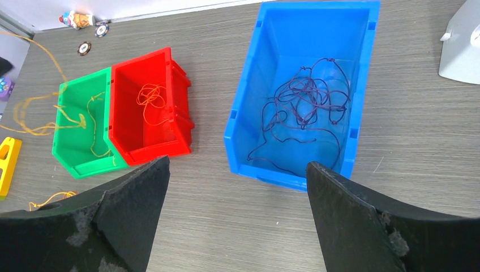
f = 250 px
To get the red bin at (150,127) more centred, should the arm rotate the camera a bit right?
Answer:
no
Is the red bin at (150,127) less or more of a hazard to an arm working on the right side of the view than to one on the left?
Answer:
less
